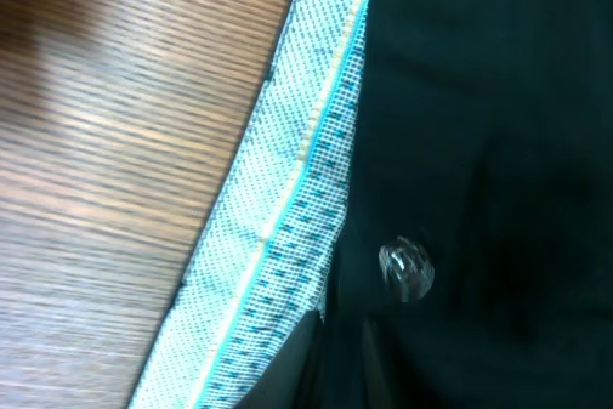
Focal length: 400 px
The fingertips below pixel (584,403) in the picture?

No.

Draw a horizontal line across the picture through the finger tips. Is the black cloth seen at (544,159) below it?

No.

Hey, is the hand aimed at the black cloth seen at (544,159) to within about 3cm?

No.

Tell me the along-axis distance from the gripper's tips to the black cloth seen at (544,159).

About 5.6cm.

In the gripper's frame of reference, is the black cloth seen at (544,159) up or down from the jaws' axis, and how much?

2.3cm up.

